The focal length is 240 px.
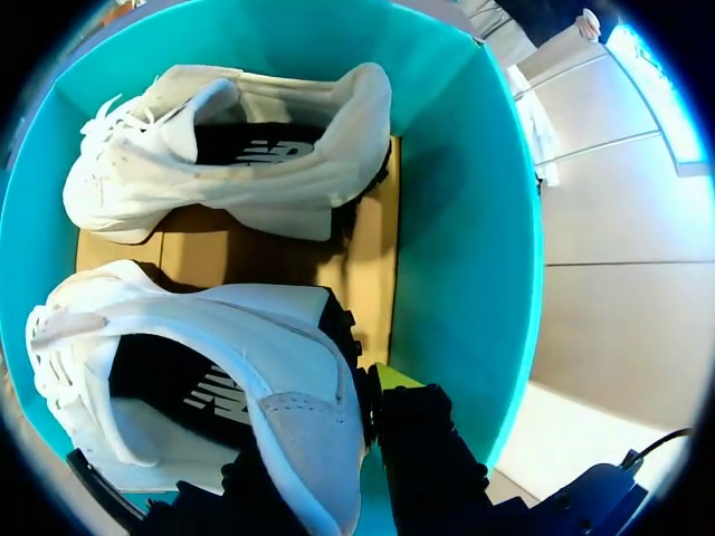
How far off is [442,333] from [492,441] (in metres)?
0.073

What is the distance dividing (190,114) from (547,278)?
1575mm

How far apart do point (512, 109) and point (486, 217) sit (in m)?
0.062

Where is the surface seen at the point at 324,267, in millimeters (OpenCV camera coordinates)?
(-25, -5, 190)

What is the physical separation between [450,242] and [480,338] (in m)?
0.061

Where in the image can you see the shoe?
(225, 370)

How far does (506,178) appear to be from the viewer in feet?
0.293

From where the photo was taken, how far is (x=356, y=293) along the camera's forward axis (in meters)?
0.197

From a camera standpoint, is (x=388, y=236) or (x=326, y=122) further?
(x=388, y=236)

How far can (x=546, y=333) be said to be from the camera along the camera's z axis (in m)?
0.927

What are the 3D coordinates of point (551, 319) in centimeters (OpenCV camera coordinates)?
(105.5, 25.0, 93.3)

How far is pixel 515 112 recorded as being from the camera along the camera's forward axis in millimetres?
78

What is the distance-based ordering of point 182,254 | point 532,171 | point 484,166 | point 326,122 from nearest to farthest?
point 532,171
point 484,166
point 326,122
point 182,254

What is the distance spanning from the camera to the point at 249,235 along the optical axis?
0.175 metres

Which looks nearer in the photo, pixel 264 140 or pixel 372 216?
pixel 264 140

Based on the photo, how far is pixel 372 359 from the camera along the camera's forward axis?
20.0 centimetres

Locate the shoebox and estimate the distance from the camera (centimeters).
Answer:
(469, 222), 11.8 centimeters

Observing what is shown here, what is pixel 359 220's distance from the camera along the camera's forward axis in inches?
7.79

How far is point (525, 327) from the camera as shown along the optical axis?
3.08 inches
